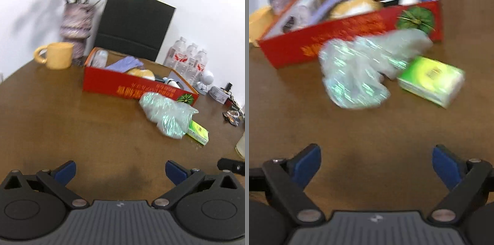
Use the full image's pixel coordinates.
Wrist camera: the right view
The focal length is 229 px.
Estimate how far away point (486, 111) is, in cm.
23.1
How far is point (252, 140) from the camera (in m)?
0.29
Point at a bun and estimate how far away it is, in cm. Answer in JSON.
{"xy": [354, 5], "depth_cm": 39.6}
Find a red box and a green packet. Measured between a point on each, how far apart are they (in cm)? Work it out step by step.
Red box: at (346, 34), depth ~ 34.8 cm
Green packet: at (431, 79), depth ~ 26.0 cm
Gap in the image plane ~ 13.5 cm
Depth gap = 34.8 - 26.0 = 8.8 cm
Total distance = sqrt(gap in the image plane**2 + depth gap**2) = sqrt(13.5**2 + 8.8**2) = 16.1 cm
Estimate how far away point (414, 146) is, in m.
0.23
